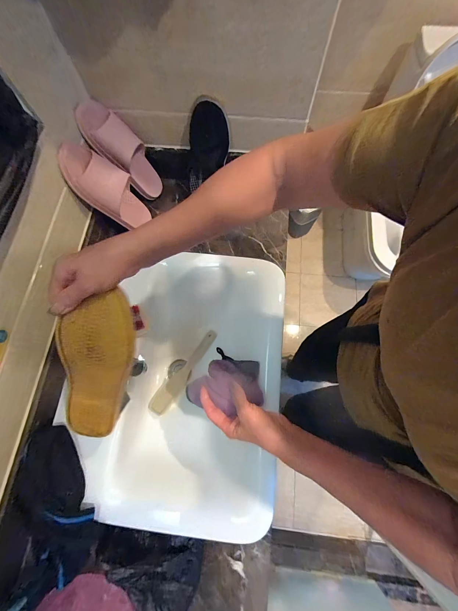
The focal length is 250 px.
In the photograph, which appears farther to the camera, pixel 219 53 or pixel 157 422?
pixel 157 422

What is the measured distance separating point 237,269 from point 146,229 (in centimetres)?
29.3

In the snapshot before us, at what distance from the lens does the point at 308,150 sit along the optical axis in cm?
28.4

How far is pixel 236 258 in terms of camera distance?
1.844ft

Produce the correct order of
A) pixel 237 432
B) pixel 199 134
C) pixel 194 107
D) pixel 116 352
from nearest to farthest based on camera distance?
pixel 116 352 → pixel 237 432 → pixel 194 107 → pixel 199 134

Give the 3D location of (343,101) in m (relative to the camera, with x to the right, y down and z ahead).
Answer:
(0.403, -0.716, 0.874)

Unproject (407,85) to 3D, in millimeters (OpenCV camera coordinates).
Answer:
(545, -669, 759)

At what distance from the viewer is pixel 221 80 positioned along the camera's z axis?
479mm

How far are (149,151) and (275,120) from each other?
1.065ft

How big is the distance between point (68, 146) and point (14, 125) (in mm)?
167

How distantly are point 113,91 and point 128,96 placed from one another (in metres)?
0.031

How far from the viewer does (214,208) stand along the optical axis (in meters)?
0.309

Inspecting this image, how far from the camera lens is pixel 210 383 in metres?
0.411

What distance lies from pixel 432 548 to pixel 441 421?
139 mm

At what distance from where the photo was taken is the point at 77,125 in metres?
0.499

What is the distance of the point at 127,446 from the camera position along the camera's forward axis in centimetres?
49.6

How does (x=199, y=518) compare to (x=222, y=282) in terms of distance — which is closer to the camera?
(x=199, y=518)

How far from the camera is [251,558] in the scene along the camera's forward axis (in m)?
0.462

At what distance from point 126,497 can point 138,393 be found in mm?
192

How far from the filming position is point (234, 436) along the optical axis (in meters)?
0.359

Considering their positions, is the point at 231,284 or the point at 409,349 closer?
the point at 409,349

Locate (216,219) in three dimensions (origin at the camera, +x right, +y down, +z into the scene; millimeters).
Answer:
(-16, -110, 318)

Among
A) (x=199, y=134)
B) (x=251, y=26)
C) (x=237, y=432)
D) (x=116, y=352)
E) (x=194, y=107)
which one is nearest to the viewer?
(x=116, y=352)
